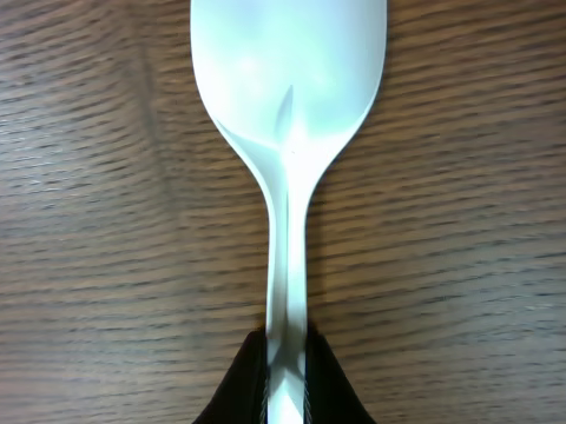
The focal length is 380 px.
quick check: point <387, 406> or point <132, 87> closer to cam?

point <132, 87>

How far is point <132, 87> located from point <520, 177>, in cm?

8.7

Compute the depth of point <558, 291> in camera coordinates. Measure in cm.

9.0

Is the camera more than 4 centimeters away from point <237, 44>?

Yes

How far is point <178, 404> from where the picture was taken, in cm?

10.5

i need the depth for point <255, 381>
Measure in cm.

6.8

Could you estimate how far point <520, 177> is from the camera, in cm?

8.3

